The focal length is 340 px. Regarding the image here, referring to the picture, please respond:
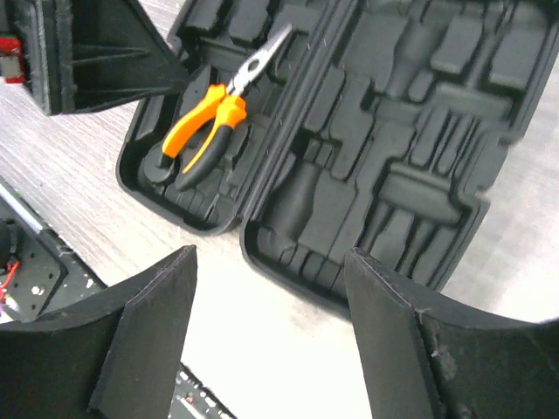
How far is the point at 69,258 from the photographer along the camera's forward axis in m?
0.371

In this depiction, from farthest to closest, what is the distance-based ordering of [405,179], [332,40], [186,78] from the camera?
[332,40] → [405,179] → [186,78]

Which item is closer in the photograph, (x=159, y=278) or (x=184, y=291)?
(x=159, y=278)

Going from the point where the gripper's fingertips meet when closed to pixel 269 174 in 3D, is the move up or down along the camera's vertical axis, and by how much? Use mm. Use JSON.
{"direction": "up", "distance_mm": 48}

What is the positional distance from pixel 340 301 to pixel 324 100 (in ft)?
0.488

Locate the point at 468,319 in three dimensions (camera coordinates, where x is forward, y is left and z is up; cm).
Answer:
(6.9, -3.9, -2.2)

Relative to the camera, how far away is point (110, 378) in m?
0.071

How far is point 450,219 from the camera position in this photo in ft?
0.718

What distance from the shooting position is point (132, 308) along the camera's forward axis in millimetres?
82

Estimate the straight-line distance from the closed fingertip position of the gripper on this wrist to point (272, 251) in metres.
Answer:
0.112

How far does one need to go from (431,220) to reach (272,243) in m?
0.112

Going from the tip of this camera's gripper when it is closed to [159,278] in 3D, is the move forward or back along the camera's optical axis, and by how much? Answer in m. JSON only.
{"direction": "back", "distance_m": 0.046}

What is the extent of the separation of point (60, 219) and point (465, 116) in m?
0.409

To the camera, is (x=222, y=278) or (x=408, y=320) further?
(x=222, y=278)

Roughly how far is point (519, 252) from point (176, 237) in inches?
10.73

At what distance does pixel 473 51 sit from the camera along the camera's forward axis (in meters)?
0.233

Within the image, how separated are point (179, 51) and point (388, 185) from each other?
22.3 cm

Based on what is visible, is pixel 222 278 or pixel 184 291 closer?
pixel 184 291

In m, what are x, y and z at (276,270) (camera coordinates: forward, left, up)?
(0.251, -0.001, -0.041)

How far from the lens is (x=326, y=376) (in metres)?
0.256

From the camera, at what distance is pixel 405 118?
0.246 meters

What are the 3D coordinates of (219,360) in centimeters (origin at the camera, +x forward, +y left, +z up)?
(29.0, 4.7, -12.4)

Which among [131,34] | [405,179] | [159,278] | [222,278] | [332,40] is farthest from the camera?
[222,278]

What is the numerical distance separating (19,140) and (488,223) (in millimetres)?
525

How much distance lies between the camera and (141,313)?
8.7 cm

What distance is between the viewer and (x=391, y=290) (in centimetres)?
9.3

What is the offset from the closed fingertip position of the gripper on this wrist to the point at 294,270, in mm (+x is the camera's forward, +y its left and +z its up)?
(104, -17, -24)
